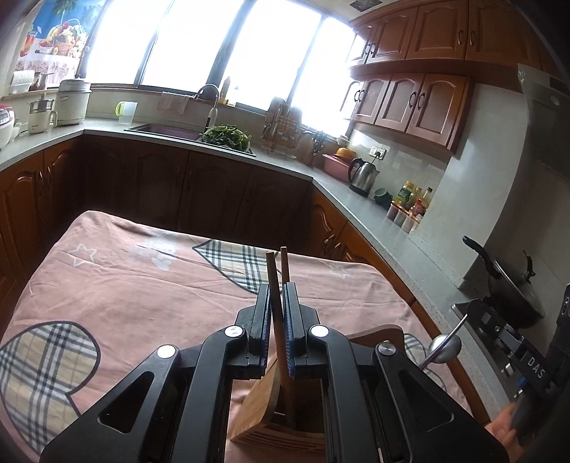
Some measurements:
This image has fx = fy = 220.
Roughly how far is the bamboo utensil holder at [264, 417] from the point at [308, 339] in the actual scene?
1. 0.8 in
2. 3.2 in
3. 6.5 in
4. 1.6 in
2.
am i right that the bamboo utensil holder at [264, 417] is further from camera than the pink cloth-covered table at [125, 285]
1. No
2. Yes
1.
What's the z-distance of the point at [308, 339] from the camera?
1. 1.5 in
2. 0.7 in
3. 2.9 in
3.
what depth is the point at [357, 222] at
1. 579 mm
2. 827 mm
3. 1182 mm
2.
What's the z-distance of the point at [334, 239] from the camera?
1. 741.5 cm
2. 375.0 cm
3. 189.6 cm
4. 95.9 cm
4.
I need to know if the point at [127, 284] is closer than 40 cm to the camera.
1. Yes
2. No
1.
